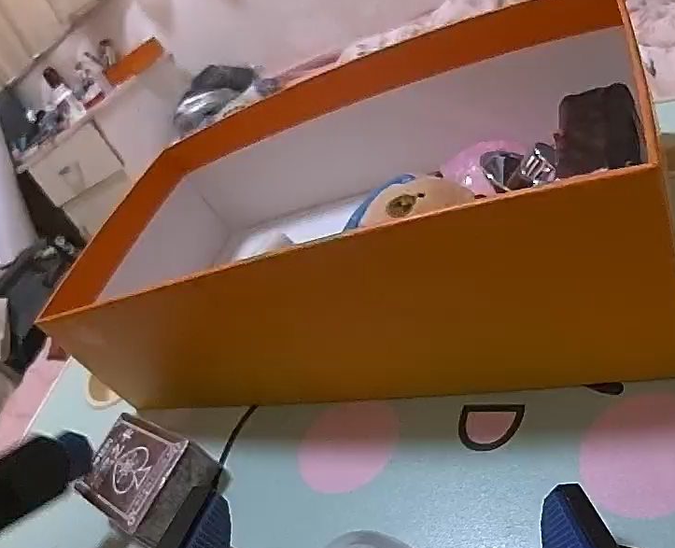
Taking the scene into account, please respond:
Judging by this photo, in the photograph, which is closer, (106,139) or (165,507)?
(165,507)

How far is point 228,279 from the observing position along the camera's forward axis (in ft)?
0.493

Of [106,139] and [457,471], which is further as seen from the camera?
[106,139]

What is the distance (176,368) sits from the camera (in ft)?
0.669

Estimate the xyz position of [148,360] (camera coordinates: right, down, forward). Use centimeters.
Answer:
(-7.2, 3.1, 20.7)

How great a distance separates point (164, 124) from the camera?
5.361ft

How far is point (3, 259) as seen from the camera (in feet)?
5.425

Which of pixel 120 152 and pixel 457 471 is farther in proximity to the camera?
pixel 120 152

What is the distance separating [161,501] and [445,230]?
0.132m

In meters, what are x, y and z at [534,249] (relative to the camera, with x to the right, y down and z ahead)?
(0.040, -0.006, 0.113)

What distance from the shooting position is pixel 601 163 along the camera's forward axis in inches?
5.74

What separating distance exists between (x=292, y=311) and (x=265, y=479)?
65 millimetres

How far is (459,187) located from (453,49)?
6.0 cm

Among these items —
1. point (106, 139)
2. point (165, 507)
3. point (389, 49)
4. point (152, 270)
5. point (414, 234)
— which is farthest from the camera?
point (106, 139)

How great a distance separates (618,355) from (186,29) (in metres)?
1.775

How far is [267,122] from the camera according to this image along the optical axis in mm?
273

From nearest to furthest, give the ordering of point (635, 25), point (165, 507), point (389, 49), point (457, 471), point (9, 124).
point (457, 471), point (165, 507), point (389, 49), point (635, 25), point (9, 124)

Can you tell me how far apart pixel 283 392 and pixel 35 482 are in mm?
89

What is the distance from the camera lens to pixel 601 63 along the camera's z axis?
0.632 feet

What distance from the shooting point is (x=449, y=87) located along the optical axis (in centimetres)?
22.7

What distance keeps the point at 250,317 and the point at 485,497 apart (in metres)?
0.081

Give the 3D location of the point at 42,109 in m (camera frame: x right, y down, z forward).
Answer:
(-1.099, -0.636, 1.876)

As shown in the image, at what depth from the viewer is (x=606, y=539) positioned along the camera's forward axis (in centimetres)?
8.4
